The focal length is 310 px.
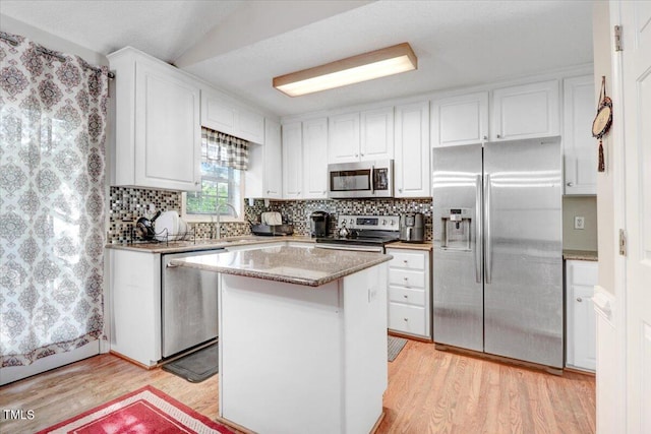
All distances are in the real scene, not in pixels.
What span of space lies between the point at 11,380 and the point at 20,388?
0.42 feet

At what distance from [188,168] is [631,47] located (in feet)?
9.62

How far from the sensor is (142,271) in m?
2.34

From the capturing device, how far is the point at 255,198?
12.9ft

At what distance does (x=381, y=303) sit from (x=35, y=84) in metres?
2.68

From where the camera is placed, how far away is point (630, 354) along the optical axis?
1070 mm

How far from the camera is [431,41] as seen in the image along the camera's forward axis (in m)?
2.21

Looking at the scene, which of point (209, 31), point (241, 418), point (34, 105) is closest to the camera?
point (241, 418)

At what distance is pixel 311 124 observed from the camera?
3.82 meters

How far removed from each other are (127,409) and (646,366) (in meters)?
2.42

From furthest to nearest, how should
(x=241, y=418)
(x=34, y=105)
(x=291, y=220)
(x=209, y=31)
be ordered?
(x=291, y=220) > (x=209, y=31) > (x=34, y=105) > (x=241, y=418)

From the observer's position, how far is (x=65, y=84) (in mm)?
2246

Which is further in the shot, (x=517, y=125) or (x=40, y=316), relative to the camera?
(x=517, y=125)

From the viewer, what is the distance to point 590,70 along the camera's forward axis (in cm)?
250

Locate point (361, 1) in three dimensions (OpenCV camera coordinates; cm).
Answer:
(21, -128, 184)

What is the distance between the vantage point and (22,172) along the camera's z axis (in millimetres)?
2037

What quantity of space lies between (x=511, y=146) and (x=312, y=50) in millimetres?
1702

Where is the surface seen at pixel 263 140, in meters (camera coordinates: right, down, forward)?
(-0.75, -0.92, 3.75)

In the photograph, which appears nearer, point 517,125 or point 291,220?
point 517,125

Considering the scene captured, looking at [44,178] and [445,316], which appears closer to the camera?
[44,178]

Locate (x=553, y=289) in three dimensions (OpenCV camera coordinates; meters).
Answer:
(1.69, 0.53, 2.29)

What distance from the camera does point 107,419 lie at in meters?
1.72

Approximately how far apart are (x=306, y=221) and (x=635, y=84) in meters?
3.45
